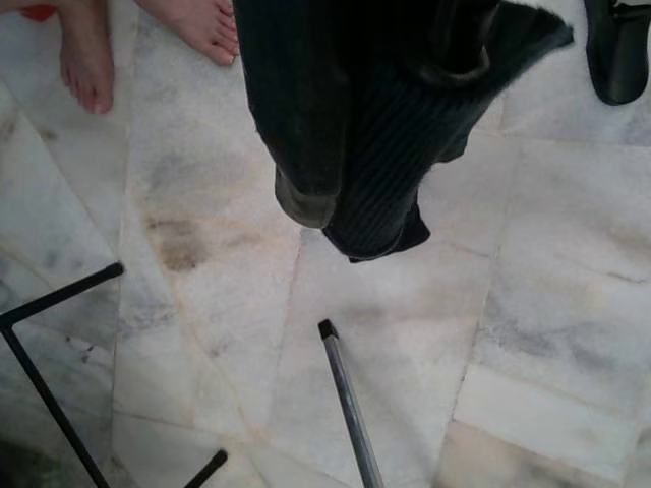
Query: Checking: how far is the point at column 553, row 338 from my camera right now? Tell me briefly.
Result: I'd estimate 66.2 cm.
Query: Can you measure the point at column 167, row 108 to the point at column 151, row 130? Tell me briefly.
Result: Somewhere around 4.8 cm.
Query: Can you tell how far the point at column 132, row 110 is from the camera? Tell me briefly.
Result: Depth: 68.0 cm.
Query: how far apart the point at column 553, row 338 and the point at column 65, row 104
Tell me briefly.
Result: I'd say 91.0 cm.
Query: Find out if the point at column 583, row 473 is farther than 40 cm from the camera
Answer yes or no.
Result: Yes.
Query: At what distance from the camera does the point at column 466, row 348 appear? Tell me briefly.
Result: The point at column 466, row 348 sits about 68.4 cm away.
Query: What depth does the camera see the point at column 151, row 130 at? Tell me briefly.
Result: It's 68.4 cm away.
